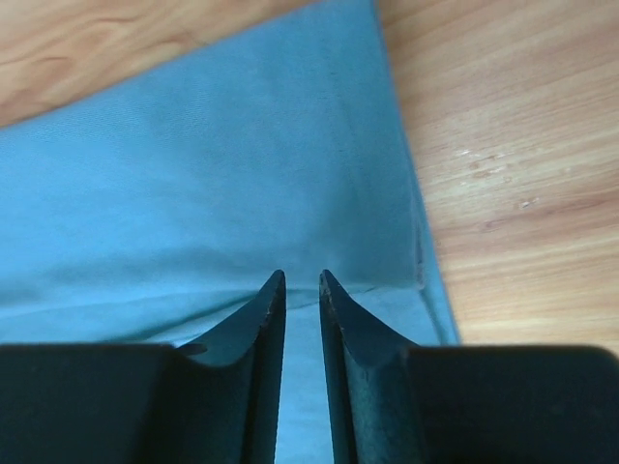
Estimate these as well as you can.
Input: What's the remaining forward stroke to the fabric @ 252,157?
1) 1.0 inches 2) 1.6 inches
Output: 2
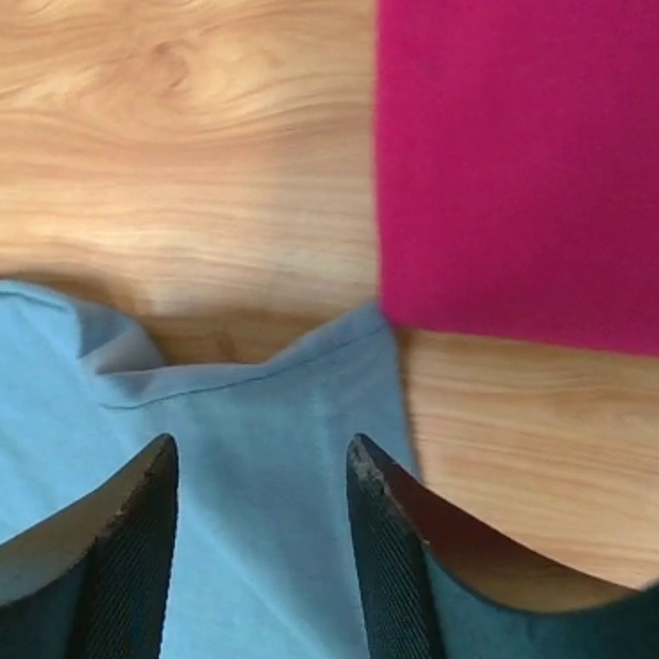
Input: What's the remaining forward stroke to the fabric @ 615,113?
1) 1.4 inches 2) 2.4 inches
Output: 1
